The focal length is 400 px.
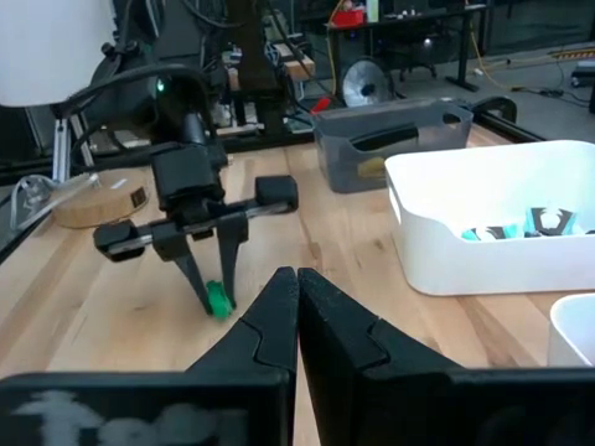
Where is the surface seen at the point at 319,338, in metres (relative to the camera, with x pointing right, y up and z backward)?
(0.004, -0.024, -0.086)

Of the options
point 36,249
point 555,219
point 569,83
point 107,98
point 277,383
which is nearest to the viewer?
point 277,383

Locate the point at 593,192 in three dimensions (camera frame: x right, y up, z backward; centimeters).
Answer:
(27.5, 2.8, -39.6)

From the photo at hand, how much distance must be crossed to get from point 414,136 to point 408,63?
4.033 meters

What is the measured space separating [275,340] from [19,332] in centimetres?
39.4

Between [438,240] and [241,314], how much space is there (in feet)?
0.576

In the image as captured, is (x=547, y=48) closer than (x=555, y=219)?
No

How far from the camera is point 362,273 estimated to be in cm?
39.1

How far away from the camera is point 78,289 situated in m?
0.410

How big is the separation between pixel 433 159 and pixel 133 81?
294 mm

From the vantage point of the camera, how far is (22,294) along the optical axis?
409 mm

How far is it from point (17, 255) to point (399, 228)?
0.462 meters

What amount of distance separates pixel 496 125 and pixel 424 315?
48.2 cm

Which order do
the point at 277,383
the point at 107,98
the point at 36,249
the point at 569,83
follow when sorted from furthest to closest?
the point at 569,83 → the point at 36,249 → the point at 107,98 → the point at 277,383

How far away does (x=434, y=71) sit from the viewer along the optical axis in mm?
4393

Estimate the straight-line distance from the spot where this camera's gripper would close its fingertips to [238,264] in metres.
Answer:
0.322

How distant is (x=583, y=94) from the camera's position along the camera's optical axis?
12.043 feet

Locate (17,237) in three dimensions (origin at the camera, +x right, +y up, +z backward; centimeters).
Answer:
(-38.9, -2.0, -53.0)

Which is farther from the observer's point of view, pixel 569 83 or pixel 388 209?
pixel 569 83

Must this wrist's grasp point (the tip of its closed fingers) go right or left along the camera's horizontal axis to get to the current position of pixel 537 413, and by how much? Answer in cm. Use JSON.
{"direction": "right", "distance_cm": 1.9}

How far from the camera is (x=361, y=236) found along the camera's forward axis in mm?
452

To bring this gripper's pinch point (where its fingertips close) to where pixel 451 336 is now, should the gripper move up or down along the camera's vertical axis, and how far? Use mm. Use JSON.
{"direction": "down", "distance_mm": 67}

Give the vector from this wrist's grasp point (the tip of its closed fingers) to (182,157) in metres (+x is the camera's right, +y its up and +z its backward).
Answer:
(-0.093, 0.070, -0.206)

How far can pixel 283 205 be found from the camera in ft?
1.221

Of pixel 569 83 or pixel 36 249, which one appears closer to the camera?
pixel 36 249

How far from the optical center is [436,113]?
25.91 inches

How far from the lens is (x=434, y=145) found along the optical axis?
54.0 cm
